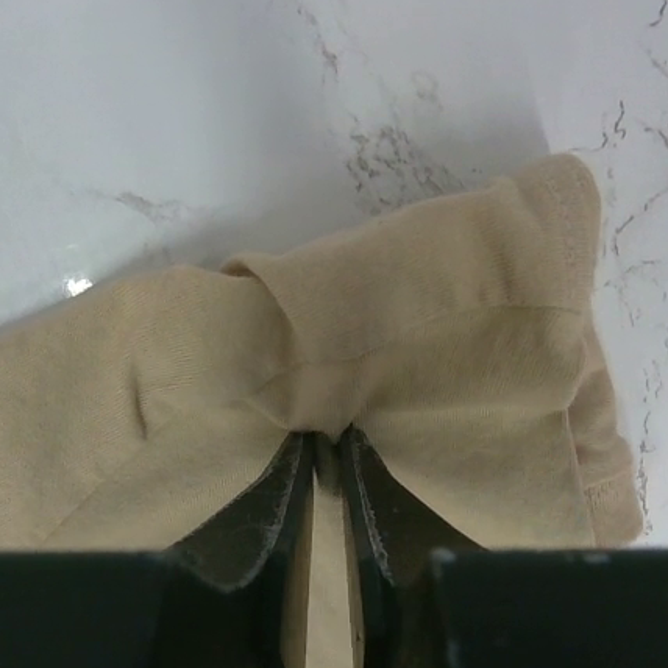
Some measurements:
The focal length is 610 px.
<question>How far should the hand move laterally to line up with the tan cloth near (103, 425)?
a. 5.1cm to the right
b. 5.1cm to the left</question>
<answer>b. 5.1cm to the left</answer>
